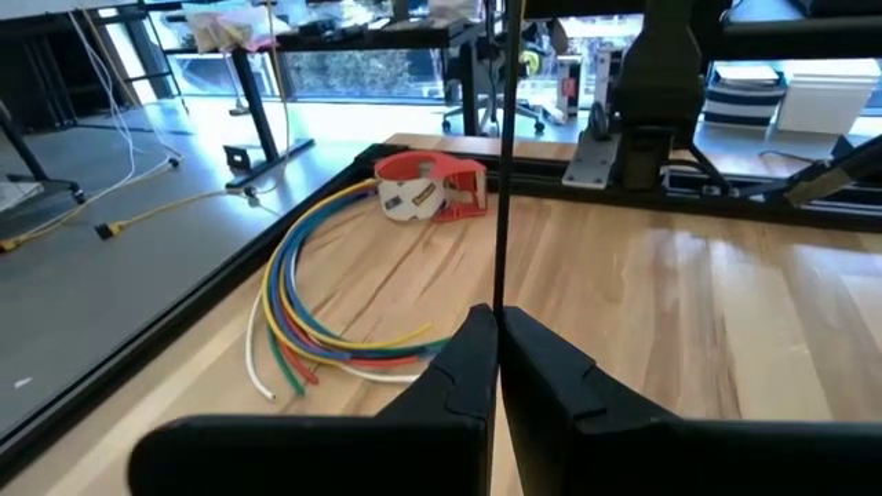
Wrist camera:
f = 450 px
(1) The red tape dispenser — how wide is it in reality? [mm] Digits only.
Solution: 82
